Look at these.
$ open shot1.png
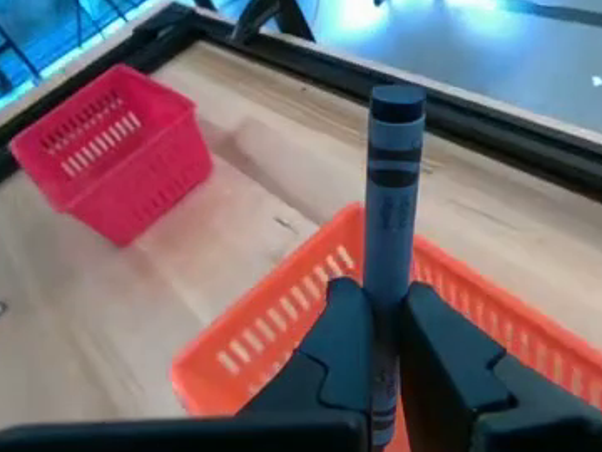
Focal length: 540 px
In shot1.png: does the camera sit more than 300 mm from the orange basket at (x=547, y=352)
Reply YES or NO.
NO

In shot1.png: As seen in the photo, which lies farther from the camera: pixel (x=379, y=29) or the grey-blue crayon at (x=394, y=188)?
pixel (x=379, y=29)

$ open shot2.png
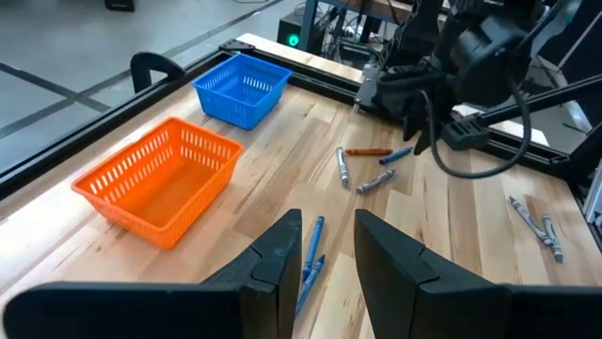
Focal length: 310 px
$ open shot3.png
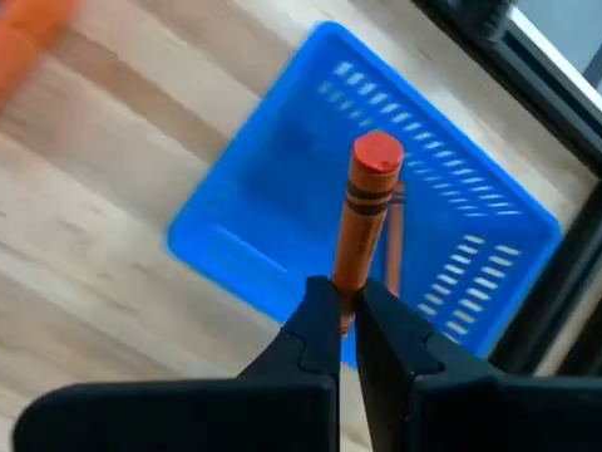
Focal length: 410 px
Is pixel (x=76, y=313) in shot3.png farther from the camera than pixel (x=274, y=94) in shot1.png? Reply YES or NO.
NO

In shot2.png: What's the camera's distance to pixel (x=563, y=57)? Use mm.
3921

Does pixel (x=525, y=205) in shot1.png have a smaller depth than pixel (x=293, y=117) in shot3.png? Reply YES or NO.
NO

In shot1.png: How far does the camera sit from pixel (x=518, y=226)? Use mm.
273

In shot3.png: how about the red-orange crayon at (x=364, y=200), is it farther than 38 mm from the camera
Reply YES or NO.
YES

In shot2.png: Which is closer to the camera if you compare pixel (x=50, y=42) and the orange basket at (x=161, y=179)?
orange basket at (x=161, y=179)

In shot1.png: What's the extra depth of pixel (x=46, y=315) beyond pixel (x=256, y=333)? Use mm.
139

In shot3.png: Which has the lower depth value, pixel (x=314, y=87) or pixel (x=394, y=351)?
pixel (x=394, y=351)

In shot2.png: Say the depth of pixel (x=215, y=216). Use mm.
367

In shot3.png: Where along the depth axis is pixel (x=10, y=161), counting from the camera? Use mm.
196

